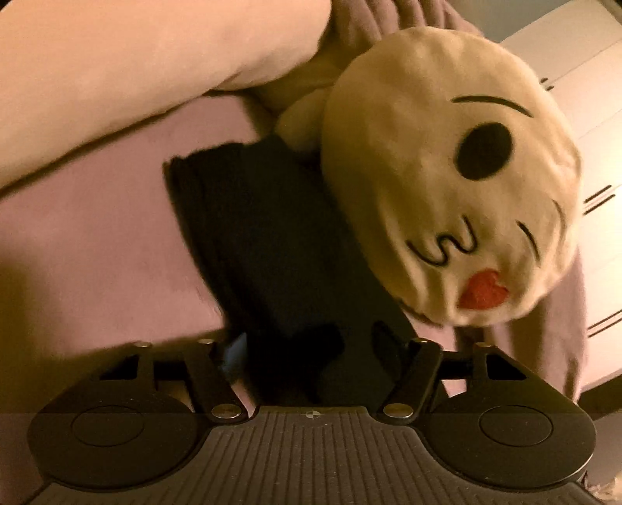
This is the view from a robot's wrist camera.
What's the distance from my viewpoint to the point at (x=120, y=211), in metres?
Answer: I'd estimate 0.127 m.
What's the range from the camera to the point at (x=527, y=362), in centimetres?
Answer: It's 29.6 cm away.
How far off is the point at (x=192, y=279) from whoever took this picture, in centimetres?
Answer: It's about 14.2 cm away.
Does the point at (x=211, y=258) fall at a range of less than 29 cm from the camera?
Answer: yes
